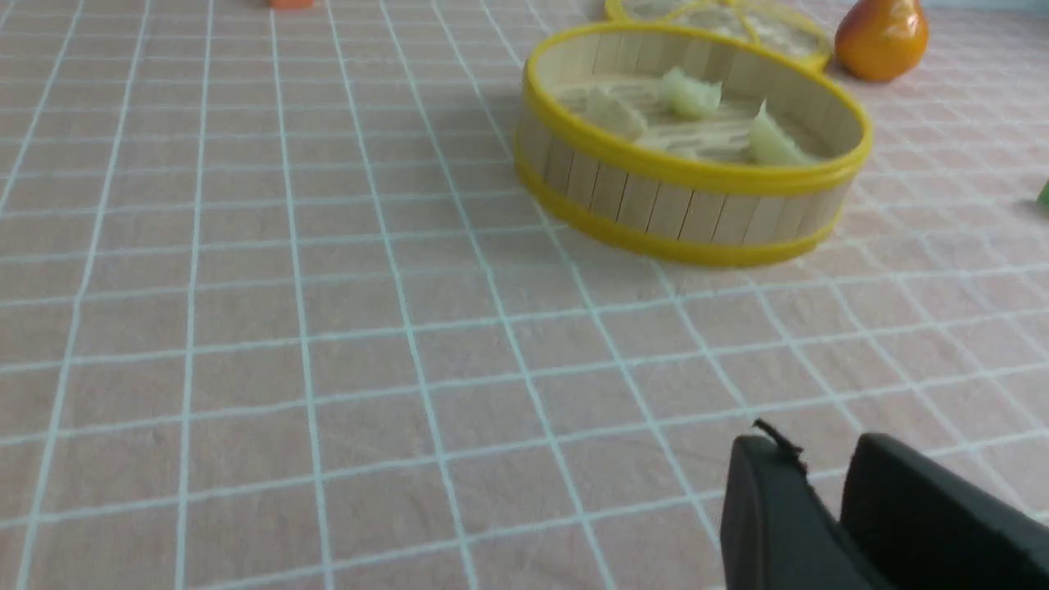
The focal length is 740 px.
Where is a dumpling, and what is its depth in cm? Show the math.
Pixel: (690, 97)
Opposite edges: (661, 84), (718, 105)
Size in the image = √((718 - 661)² + (105 - 84)²) = 61 px
True size ≈ 4.2 cm
Distance = focal length · true size / size in the image = 740 · 4.2 / 61 = 51.0 cm
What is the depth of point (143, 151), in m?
0.441
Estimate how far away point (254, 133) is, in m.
0.472
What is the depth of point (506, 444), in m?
0.309
